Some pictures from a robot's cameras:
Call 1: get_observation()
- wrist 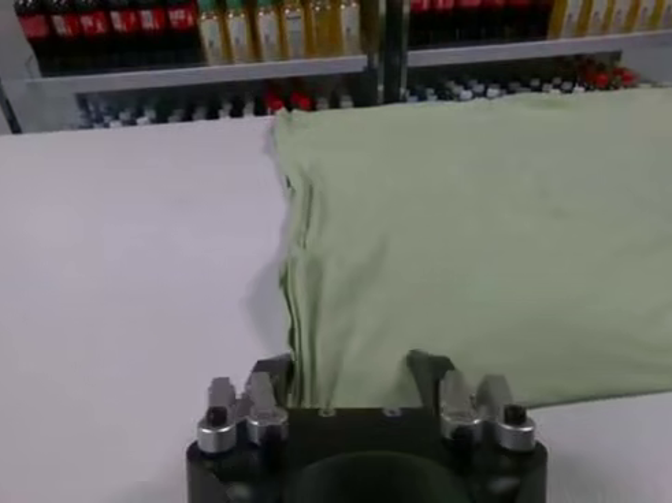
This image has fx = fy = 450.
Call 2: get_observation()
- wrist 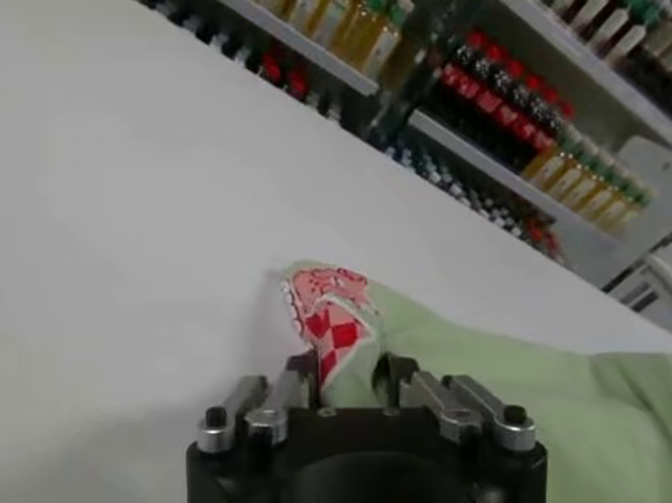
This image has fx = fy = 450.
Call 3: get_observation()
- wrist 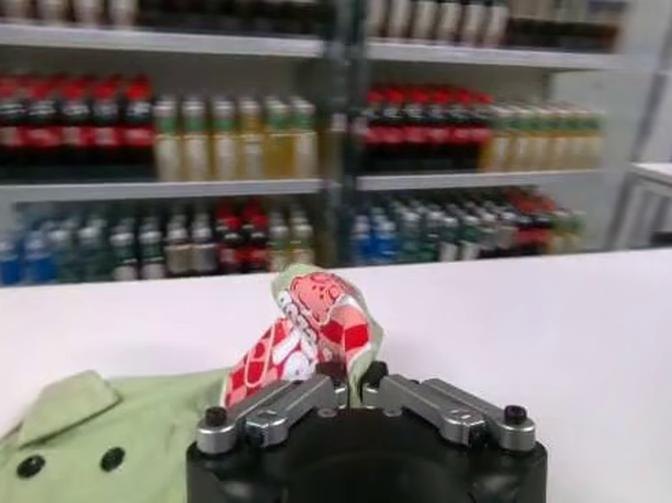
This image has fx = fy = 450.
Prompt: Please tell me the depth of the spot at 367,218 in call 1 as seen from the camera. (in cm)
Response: 37.0 centimeters

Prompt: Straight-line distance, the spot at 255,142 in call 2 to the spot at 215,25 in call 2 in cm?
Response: 110.0 centimeters

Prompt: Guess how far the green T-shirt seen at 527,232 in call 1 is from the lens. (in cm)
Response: 34.9 centimeters

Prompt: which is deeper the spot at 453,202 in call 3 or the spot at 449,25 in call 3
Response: the spot at 453,202 in call 3

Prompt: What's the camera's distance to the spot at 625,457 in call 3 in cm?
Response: 34.8 centimeters

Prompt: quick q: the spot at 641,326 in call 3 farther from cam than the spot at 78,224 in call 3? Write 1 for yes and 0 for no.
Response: 0

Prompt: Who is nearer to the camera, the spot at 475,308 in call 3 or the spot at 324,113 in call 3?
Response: the spot at 475,308 in call 3

